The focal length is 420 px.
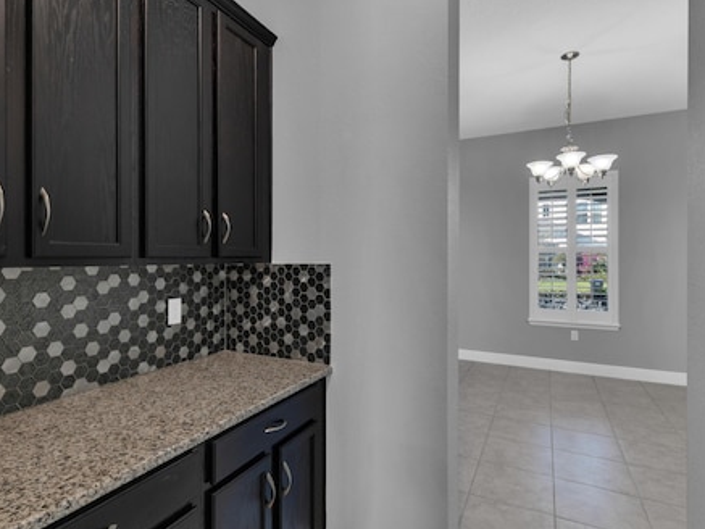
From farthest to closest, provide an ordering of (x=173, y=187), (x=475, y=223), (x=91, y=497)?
1. (x=475, y=223)
2. (x=173, y=187)
3. (x=91, y=497)

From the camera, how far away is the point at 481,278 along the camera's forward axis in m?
5.71

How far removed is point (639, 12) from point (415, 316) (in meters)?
2.56

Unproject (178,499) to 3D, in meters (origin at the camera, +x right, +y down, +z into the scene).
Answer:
(-0.49, 0.65, 1.16)

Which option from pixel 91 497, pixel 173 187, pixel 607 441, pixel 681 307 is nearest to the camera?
pixel 91 497

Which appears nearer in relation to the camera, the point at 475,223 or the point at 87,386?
the point at 87,386

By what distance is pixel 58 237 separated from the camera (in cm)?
114

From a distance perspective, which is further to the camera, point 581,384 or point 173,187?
point 581,384

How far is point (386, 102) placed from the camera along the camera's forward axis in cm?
180

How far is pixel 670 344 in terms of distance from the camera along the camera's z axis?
191 inches

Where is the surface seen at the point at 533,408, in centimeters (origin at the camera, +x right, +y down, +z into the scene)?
(163, 131, 401)

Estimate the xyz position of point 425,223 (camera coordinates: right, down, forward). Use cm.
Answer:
(29, -17, 175)

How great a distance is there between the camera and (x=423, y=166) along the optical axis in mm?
1745

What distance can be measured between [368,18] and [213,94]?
2.46ft

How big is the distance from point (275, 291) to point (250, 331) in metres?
0.26

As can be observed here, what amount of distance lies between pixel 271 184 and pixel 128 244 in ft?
2.74

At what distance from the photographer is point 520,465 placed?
295cm

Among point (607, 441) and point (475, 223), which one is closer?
point (607, 441)

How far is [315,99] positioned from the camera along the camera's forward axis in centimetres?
194

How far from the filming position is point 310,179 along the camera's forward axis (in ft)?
6.45

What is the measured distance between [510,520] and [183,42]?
2.77m

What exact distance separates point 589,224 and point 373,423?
175 inches

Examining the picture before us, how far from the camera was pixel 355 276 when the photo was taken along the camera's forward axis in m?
1.89
